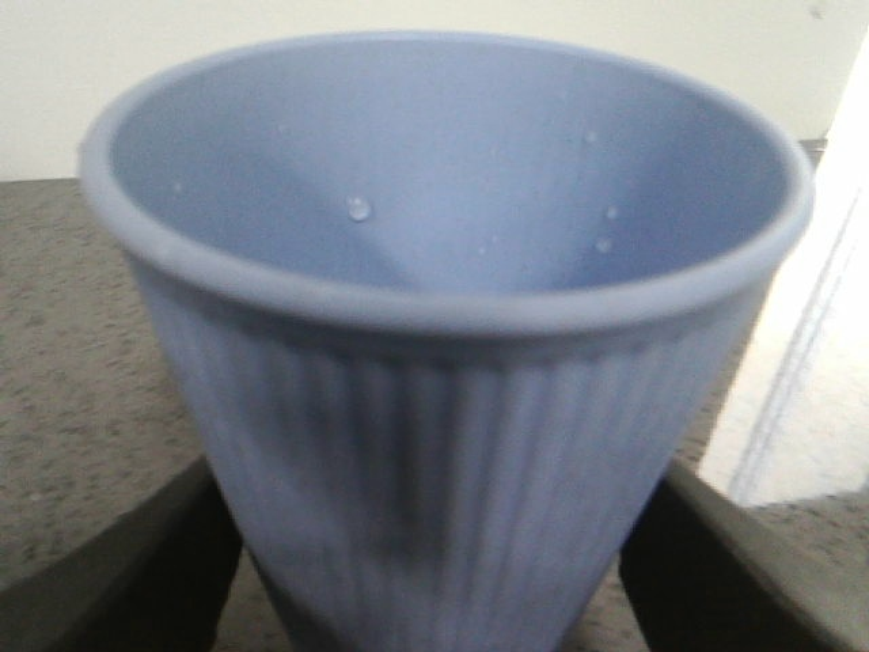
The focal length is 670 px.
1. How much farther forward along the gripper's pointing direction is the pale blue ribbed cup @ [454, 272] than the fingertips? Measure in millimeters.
10
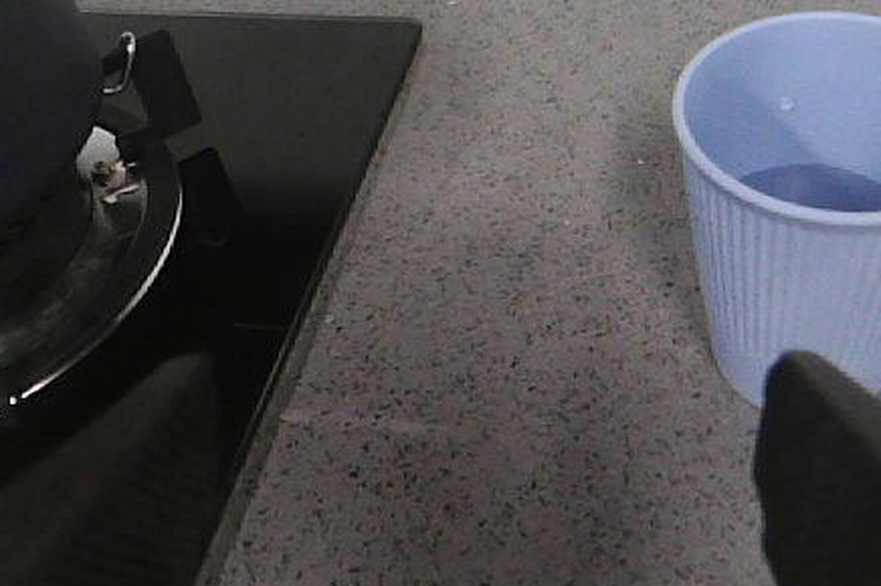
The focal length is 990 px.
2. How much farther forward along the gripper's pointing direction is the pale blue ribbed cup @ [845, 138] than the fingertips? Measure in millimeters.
176
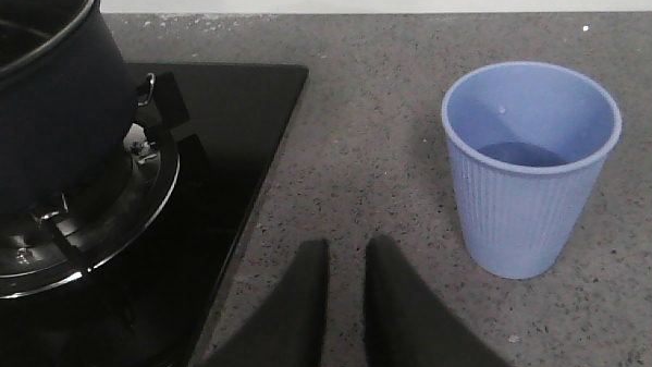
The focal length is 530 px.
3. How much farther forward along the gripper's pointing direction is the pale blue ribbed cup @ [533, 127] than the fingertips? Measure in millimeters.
177
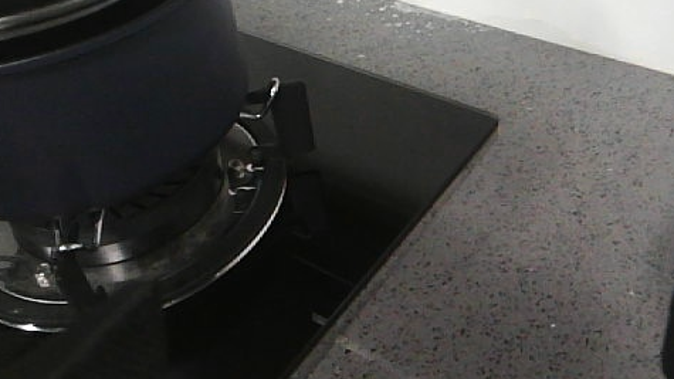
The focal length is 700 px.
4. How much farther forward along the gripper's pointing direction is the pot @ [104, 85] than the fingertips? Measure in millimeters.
155
